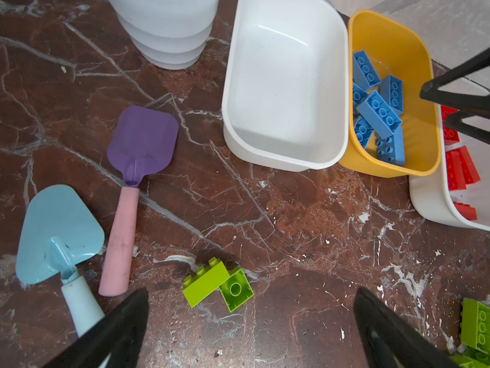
On a slide of this picture viewed from its reverse side, which way from the purple toy shovel is the small green lego at (477, 313), left or right?
A: right
B: left
Answer: B
If this camera image were flipped horizontally twice, which side of the purple toy shovel would the small green lego at (477, 313) be on: right or left?
A: left
B: right
Answer: B
